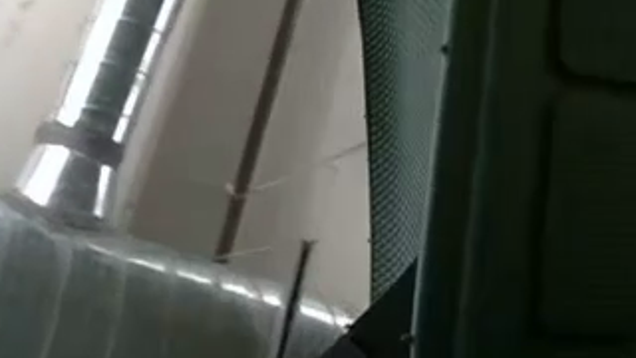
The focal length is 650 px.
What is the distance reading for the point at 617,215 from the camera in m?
0.06

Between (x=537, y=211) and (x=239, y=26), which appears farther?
(x=239, y=26)

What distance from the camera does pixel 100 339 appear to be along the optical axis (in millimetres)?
1503

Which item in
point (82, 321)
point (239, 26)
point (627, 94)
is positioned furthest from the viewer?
point (239, 26)

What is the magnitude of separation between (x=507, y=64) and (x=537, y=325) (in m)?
0.03

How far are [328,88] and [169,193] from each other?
0.74m

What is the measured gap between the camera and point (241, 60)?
7.590ft

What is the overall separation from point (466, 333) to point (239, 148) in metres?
2.21

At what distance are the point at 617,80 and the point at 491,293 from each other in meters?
0.03

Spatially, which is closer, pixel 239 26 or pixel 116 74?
pixel 116 74

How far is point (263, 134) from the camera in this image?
2.31 metres

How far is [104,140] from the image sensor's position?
5.617ft

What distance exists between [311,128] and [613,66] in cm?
236.2

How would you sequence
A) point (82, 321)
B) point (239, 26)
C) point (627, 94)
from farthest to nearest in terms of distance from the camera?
point (239, 26)
point (82, 321)
point (627, 94)

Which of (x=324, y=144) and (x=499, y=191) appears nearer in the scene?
(x=499, y=191)

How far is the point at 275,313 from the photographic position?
5.642ft

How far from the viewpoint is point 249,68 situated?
7.620 feet

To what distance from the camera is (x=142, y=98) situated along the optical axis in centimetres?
179.0

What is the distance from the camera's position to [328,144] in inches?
96.31

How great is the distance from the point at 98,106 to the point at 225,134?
56.7 cm

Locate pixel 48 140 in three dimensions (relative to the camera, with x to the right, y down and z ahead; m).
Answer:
(-0.636, -0.095, 1.685)

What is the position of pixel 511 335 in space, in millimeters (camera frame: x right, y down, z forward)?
(19, 15, 60)

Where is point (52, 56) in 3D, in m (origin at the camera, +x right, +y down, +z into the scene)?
(-0.748, -0.353, 2.003)
